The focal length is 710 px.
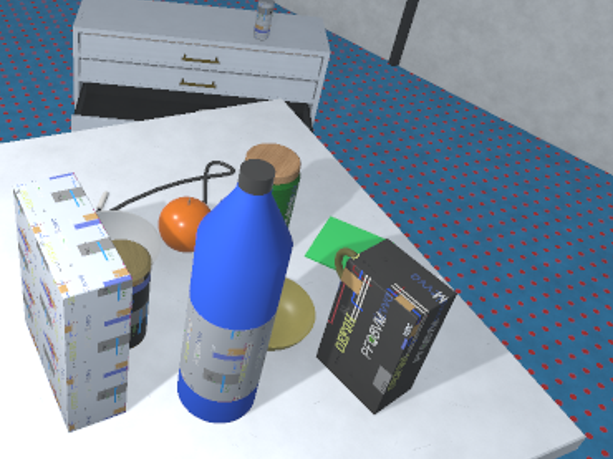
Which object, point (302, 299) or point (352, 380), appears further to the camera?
point (302, 299)

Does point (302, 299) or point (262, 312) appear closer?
point (262, 312)

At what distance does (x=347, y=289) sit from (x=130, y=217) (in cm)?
32.6

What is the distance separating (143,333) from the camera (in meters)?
0.813

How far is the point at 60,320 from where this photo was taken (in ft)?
2.022

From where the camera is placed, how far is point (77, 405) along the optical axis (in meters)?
0.694

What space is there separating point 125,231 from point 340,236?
0.303 meters

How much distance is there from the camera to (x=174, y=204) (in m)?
0.912

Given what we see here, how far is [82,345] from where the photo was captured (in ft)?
2.089

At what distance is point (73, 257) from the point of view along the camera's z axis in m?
0.618

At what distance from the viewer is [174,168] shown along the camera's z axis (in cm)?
107.3

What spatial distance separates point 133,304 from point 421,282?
0.990 feet

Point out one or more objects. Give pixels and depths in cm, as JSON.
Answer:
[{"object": "box", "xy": [383, 323], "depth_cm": 75.1}, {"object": "bottle", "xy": [234, 297], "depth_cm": 63.6}]

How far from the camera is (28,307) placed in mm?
758

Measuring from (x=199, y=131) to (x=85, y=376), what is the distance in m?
0.573

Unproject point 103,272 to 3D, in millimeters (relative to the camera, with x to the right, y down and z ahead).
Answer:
(-178, 39, 613)

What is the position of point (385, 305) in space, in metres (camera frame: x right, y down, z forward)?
(0.077, 0.076, 0.739)
